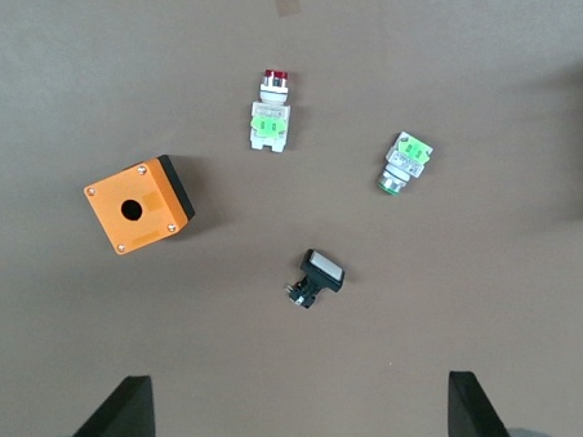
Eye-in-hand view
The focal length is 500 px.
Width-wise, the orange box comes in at 9 centimeters.
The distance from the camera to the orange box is 49 centimeters.
